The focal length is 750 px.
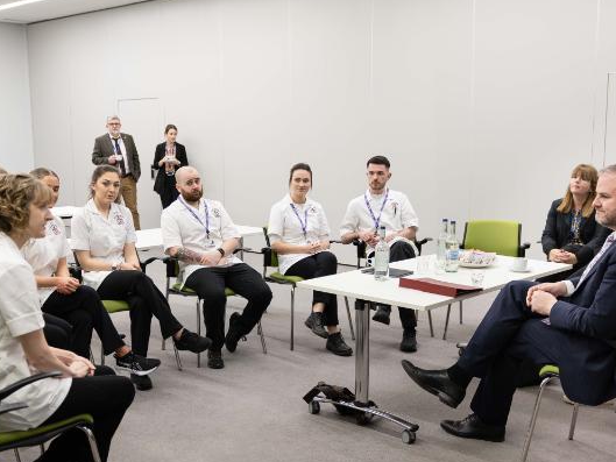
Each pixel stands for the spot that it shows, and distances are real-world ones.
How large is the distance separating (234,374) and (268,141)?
5.17 meters

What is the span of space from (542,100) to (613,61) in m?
0.73

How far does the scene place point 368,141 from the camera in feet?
27.6

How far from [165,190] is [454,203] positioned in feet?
14.3

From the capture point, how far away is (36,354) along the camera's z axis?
254 centimetres

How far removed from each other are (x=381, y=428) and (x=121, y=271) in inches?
74.8

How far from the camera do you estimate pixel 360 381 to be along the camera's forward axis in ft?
12.7

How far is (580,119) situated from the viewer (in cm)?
676

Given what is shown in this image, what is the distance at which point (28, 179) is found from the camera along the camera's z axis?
270cm

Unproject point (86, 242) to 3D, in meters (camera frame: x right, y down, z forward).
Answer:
(-1.40, 0.08, 4.76)

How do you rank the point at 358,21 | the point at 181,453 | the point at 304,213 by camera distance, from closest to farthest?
the point at 181,453, the point at 304,213, the point at 358,21

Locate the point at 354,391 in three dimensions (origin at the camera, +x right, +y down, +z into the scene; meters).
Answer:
(0.26, 0.90, 4.17)

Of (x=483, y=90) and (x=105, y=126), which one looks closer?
(x=483, y=90)

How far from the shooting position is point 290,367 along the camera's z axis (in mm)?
4777

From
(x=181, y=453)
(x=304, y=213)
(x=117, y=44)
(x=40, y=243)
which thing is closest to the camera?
(x=181, y=453)

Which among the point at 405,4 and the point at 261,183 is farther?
the point at 261,183

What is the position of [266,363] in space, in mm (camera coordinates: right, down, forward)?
(-274, 868, 4867)

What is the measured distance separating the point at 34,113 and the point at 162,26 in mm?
3894

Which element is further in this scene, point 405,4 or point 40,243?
point 405,4

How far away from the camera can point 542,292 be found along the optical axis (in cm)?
324

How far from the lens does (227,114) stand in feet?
32.4

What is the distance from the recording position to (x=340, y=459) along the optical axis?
339cm

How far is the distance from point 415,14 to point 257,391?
4946mm
